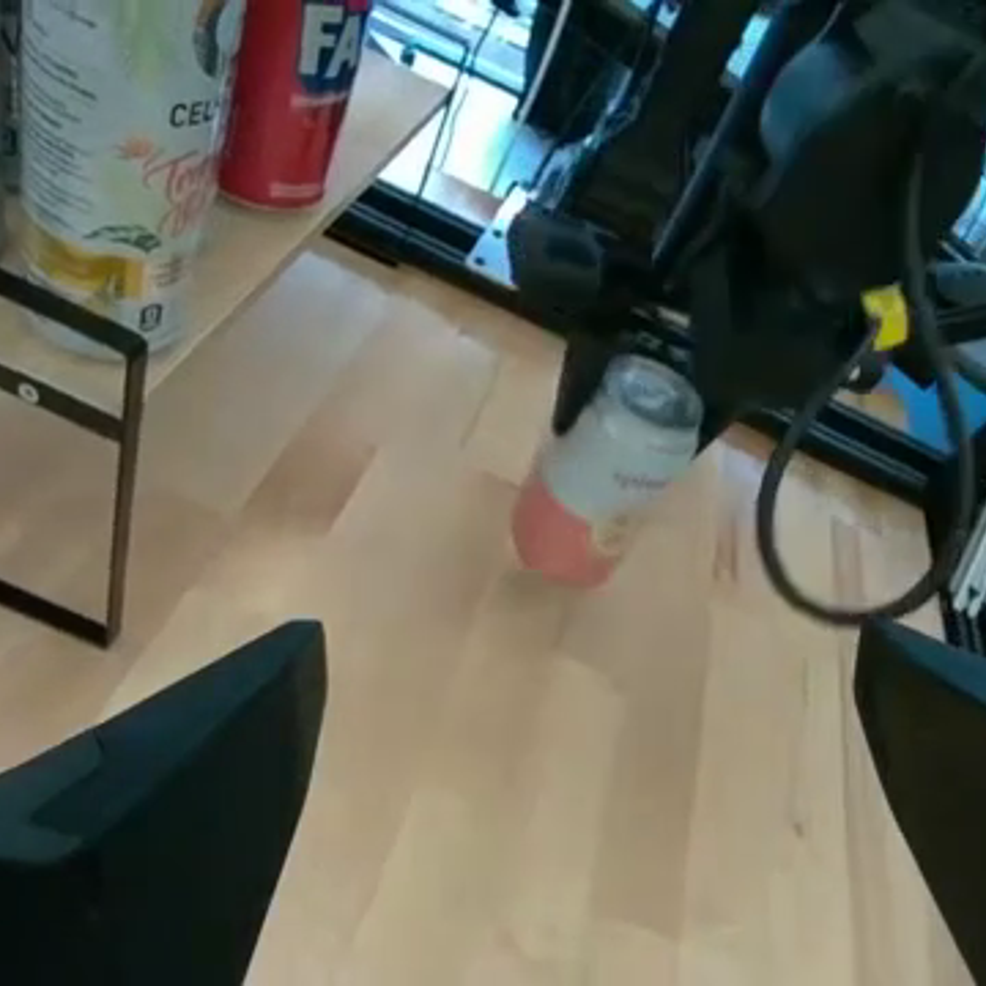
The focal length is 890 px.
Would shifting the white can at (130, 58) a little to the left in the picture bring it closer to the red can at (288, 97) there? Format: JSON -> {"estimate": "no"}
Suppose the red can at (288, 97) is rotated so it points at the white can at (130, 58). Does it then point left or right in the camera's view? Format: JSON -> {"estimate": "left"}
